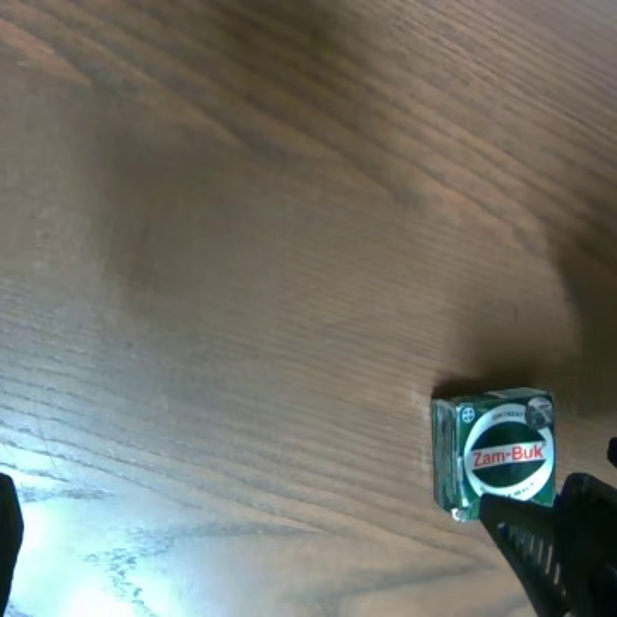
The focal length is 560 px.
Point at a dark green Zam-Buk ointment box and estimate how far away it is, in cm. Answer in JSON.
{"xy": [496, 425], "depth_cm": 29.0}
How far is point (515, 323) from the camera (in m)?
0.33
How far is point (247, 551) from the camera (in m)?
0.28
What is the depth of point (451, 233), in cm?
31.2
